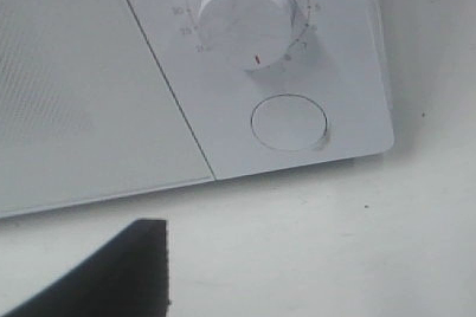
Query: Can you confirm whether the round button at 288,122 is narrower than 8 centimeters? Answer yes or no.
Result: Yes
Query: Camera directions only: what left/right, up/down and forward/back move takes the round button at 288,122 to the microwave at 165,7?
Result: Left 4.7 centimeters, up 4.8 centimeters and back 3.7 centimeters
